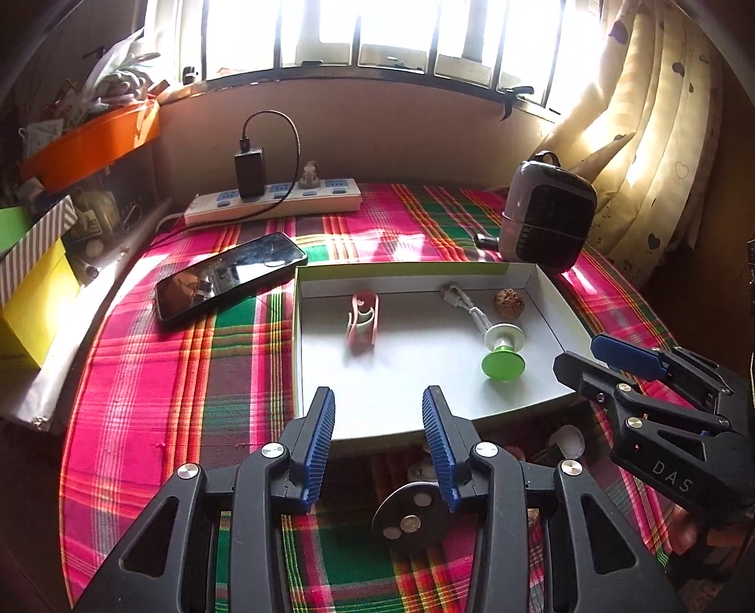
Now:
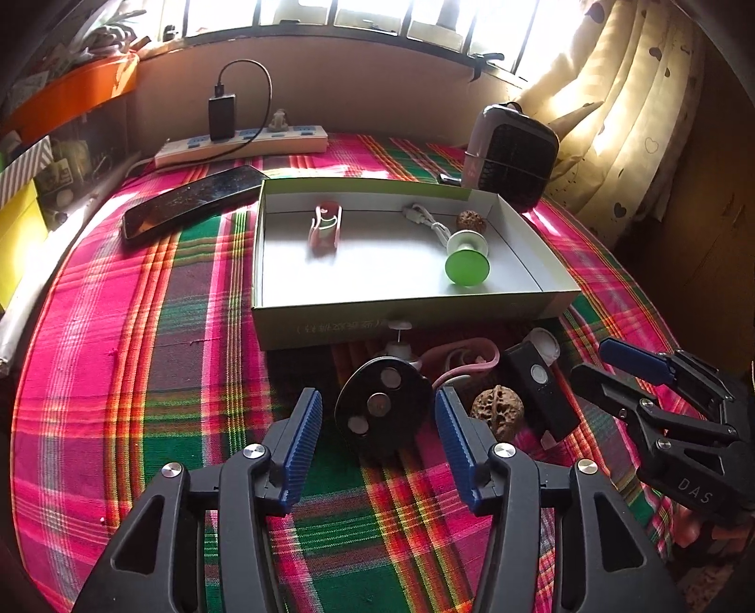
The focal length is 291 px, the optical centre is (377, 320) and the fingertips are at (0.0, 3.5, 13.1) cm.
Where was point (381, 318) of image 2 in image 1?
[418, 439]
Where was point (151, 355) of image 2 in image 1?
[199, 454]
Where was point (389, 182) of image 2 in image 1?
[425, 264]
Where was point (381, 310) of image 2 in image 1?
[418, 436]
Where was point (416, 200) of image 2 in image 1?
[453, 279]
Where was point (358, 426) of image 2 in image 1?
[392, 533]
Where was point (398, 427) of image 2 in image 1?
[426, 534]
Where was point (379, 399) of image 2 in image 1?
[411, 520]
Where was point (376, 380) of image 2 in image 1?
[410, 500]
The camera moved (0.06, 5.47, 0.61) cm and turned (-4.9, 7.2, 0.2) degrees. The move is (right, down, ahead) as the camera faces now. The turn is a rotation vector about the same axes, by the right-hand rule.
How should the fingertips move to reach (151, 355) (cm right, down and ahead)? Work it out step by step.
Match in image 1: (199, 454)
Lens distortion: too large to triangulate
Depth ≈ 13.5 cm
Right of the camera ≈ -13.5 cm
Down from the camera ≈ 2.1 cm
From the fingertips = (right, down, depth) − fingertips = (-13.5, 2.1, 13.5) − (0.0, 3.5, 13.1) = (-13.5, -1.4, 0.4) cm
Between the fingers? no
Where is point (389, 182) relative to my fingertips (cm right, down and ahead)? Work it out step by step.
Match in image 1: (425, 264)
Lens distortion: too large to triangulate
Depth ≈ 24.2 cm
Right of the camera ≈ 1.1 cm
Down from the camera ≈ -12.4 cm
From the fingertips = (right, down, depth) − fingertips = (1.1, -12.4, 24.2) − (0.0, 3.5, 13.1) = (1.1, -15.9, 11.1) cm
Between the fingers? no
